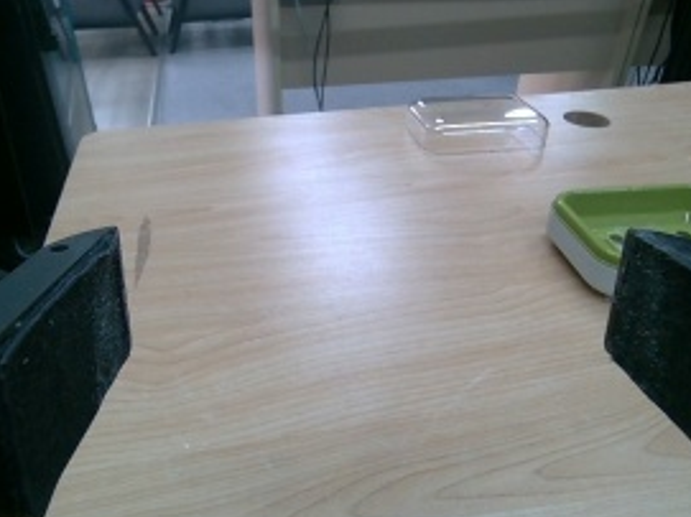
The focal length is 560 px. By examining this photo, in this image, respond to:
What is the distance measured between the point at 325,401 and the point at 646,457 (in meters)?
0.157

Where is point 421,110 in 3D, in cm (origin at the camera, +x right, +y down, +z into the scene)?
(8.1, -15.9, 59.7)

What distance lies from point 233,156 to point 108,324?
1.556ft

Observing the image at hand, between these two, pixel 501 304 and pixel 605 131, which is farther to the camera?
pixel 605 131

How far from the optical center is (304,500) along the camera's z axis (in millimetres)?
250

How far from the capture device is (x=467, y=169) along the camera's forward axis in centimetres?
52.7

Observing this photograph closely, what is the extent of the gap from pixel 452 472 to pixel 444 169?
0.323 m

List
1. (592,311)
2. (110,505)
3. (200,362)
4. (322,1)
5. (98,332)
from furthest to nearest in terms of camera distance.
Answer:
(322,1) → (592,311) → (200,362) → (110,505) → (98,332)

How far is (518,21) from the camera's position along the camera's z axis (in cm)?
169.1

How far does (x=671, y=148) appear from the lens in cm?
57.6

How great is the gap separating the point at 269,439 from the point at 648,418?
194mm

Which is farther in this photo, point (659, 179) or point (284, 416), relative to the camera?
point (659, 179)

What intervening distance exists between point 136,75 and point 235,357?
9.253ft

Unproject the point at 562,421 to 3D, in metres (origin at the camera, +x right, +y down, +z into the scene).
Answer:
(0.110, 0.083, 0.291)

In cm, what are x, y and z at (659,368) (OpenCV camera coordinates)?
(5.0, 1.7, 9.2)

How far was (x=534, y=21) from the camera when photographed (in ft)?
5.580

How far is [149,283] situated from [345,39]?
1418mm

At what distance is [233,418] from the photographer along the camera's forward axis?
28.6 cm

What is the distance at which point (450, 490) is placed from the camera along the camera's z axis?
25.7 cm

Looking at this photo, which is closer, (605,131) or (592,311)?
(592,311)

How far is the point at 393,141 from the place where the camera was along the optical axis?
0.577m

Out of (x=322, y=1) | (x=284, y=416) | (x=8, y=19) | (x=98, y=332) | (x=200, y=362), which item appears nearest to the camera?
(x=98, y=332)

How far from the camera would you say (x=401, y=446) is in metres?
0.275
